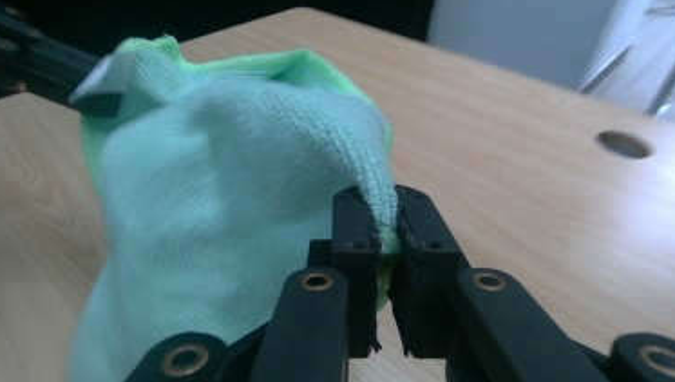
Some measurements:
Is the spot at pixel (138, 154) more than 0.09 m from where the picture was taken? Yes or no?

Yes

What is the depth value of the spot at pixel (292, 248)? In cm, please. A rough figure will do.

12 cm or so.

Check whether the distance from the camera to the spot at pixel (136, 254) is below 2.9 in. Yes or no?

No

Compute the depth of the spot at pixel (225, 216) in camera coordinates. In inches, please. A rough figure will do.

It's roughly 5 in from the lens.

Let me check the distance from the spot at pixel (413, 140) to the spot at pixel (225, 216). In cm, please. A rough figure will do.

28 cm or so.

